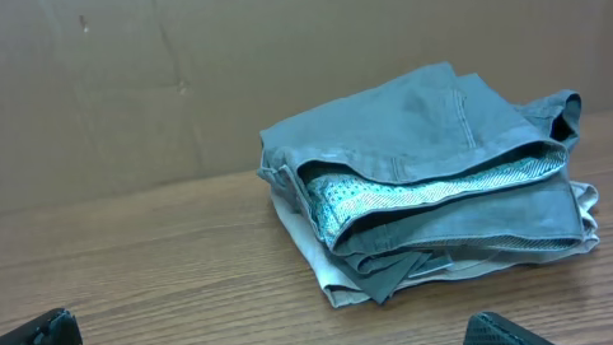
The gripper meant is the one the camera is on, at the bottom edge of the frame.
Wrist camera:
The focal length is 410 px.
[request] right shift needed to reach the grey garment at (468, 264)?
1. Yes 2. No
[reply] 1.
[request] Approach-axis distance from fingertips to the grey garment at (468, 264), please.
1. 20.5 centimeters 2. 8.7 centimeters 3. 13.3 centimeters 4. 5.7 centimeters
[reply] 1.
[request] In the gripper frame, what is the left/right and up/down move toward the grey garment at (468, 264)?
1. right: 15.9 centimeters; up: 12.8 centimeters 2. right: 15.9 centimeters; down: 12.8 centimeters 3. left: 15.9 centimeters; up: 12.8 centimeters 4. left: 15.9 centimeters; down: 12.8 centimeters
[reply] 2.
